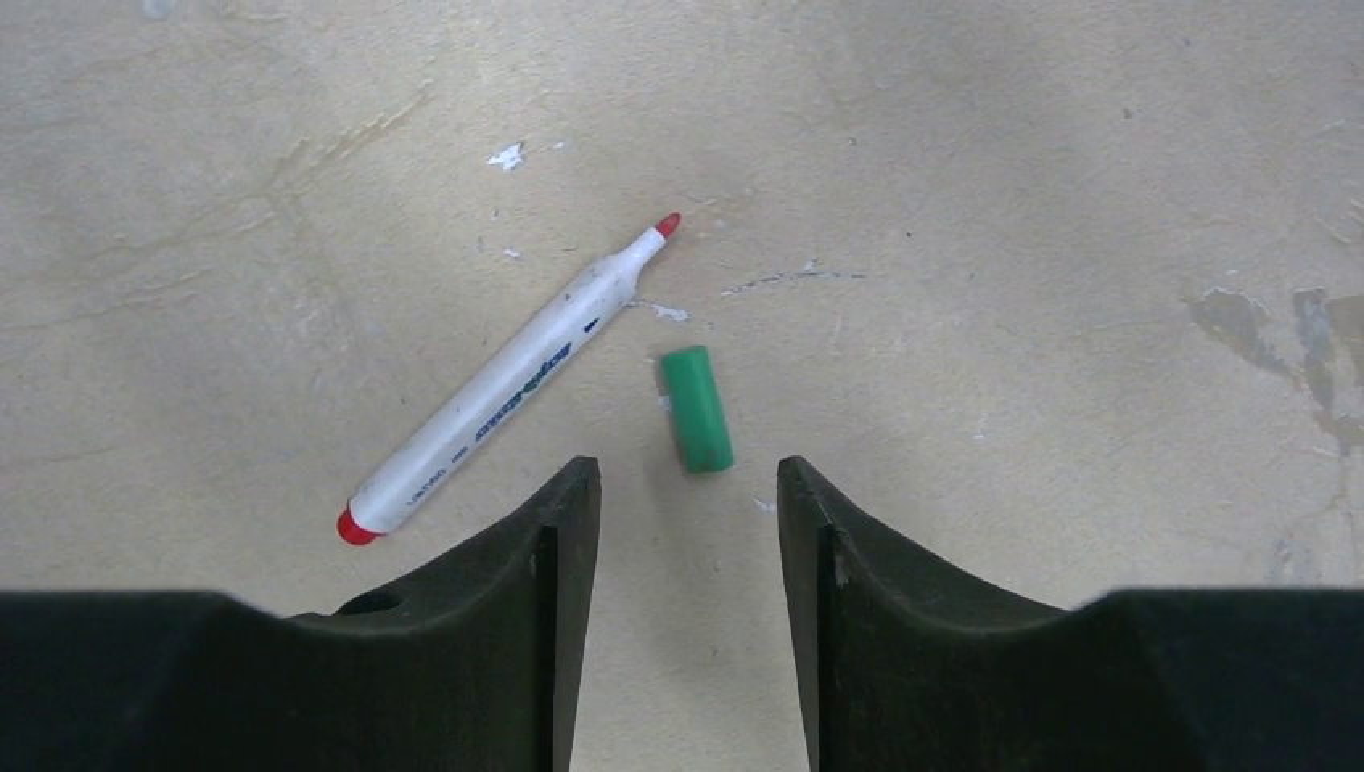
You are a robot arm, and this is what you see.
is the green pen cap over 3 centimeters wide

Nope.

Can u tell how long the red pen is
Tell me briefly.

It comes to about 11.4 centimeters.

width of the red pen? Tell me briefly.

Best guess: 1.3 centimeters.

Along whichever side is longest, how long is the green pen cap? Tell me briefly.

I'd say 3.2 centimeters.

